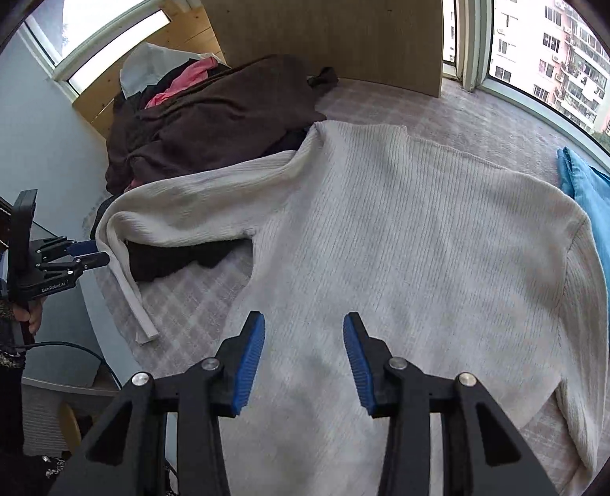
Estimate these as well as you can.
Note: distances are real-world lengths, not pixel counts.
1. how far apart point <383, 85> and point <260, 435>
Reply in plain English.
The actual distance between point <383, 85> and point <260, 435> is close to 55.7 cm.
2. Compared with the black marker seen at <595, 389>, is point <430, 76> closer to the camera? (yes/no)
I don't see a black marker.
